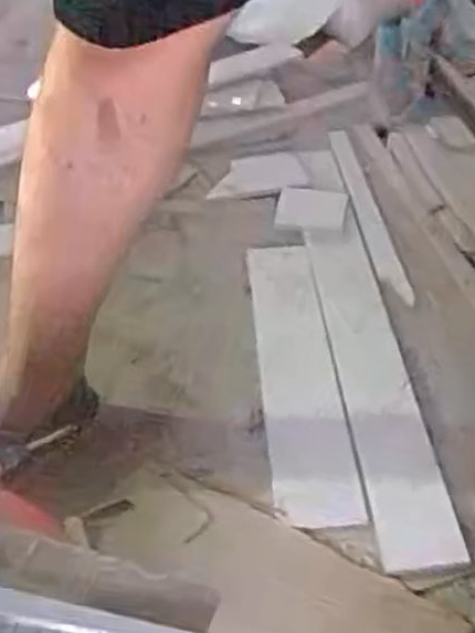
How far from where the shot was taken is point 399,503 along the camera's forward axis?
0.753 meters

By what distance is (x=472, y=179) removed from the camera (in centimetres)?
115.8

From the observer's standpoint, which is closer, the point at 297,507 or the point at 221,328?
the point at 297,507

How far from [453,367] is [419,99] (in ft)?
1.777

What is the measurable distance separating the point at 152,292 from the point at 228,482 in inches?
12.73

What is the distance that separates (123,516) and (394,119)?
2.854 ft

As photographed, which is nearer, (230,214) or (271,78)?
(230,214)

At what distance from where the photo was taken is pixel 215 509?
0.764m

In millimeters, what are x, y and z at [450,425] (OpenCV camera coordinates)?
(244, 125, 859)

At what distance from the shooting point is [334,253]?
109.2 centimetres

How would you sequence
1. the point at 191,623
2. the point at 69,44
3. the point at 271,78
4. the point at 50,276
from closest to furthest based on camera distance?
the point at 191,623 < the point at 69,44 < the point at 50,276 < the point at 271,78

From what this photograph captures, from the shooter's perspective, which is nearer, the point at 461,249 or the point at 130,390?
the point at 130,390

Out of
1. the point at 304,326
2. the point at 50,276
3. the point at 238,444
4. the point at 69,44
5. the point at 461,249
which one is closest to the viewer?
the point at 69,44

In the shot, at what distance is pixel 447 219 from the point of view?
1110 millimetres

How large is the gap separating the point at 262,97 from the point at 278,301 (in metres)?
0.529

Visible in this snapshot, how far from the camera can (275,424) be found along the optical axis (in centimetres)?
85.0

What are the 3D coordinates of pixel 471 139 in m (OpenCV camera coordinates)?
(0.358, -0.270, 1.185)

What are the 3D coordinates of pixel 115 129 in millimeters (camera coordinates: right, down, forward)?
(-97, -148, 647)

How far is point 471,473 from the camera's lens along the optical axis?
805 mm

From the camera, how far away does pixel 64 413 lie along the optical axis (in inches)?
32.09

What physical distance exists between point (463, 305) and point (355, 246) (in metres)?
0.181

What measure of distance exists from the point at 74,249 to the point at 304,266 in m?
0.434

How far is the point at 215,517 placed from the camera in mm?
757
